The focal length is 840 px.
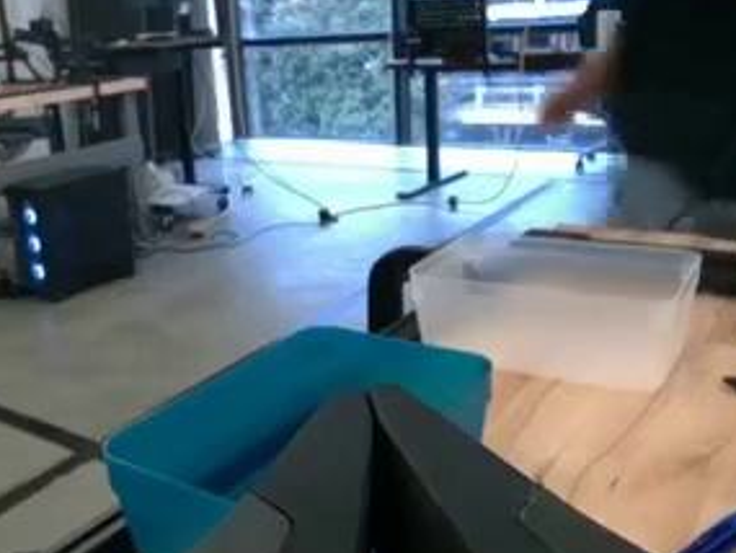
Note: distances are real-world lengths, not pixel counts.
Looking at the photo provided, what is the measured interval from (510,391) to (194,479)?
0.754 feet

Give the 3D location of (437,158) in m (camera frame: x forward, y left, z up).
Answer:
(4.552, -0.359, 0.630)

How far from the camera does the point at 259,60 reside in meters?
5.12

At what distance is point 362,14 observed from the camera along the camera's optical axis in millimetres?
4792

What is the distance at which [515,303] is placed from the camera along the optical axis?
1.912ft

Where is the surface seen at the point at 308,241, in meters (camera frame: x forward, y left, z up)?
(3.781, 0.278, 0.157)

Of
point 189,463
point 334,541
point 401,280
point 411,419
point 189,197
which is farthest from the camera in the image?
point 189,197

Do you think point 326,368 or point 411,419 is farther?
point 326,368

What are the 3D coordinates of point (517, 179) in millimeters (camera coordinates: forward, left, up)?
(4398, -754, 497)

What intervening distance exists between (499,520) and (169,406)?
37.1 centimetres

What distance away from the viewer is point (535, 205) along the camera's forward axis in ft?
12.47

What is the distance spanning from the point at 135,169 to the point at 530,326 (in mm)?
3139

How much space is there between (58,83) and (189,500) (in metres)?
3.27

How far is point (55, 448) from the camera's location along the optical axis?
6.800 feet

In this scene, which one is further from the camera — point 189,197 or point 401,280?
point 189,197

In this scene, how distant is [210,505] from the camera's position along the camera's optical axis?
0.34 m

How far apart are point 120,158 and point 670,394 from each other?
3107 mm

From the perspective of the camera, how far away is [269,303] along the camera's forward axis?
3.05m

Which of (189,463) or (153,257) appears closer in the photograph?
(189,463)

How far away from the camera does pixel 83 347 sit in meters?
2.71

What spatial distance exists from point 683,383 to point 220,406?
0.31 meters

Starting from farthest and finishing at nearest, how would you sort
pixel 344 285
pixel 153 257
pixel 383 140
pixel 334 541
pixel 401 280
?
pixel 383 140 > pixel 153 257 > pixel 344 285 > pixel 401 280 > pixel 334 541

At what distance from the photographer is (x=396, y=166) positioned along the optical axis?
495.7 cm
